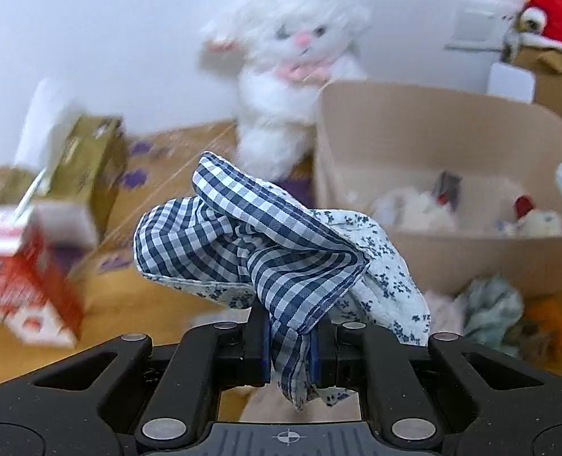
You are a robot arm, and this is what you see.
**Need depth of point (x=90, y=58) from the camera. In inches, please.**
Relative to the camera, point (x=90, y=58) sits at a depth of 16.3 in.

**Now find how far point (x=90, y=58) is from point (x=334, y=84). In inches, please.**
A string stretched from point (x=334, y=84) to point (x=90, y=58) would measure 10.8 in.

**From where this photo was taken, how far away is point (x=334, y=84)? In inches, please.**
From the viewpoint of this photo, point (x=334, y=84) is 15.6 in away.

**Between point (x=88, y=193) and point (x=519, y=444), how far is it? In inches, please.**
Measured point to point, point (x=519, y=444) and point (x=88, y=193) are 14.7 in apart.

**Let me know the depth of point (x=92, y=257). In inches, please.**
The estimated depth of point (x=92, y=257) from the camera is 15.1 in.

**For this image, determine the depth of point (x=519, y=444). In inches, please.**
The camera's distance to point (x=519, y=444) comes out to 2.1 in.

